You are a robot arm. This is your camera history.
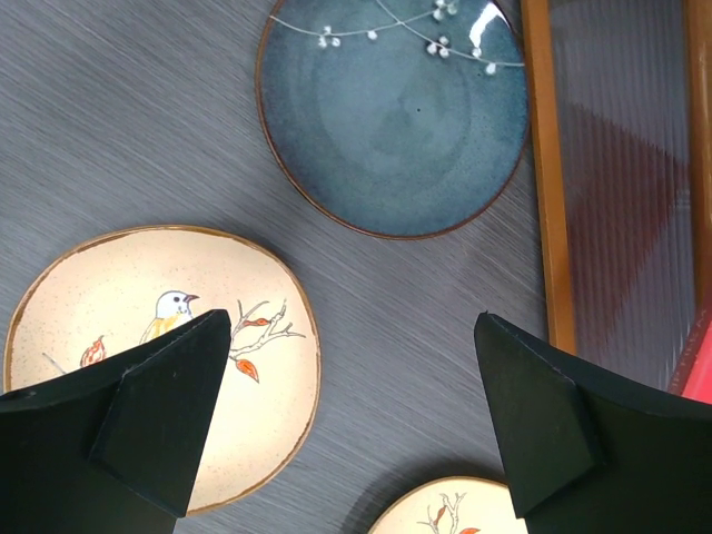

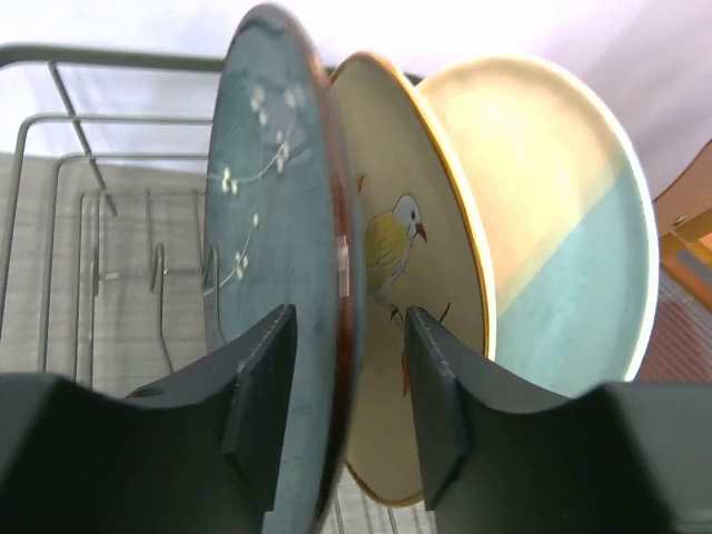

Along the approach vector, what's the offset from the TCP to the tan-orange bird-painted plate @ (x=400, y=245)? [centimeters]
3.6 centimetres

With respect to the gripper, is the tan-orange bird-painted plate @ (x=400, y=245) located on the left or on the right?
Right

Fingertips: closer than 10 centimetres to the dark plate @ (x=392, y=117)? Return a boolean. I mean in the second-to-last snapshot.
False

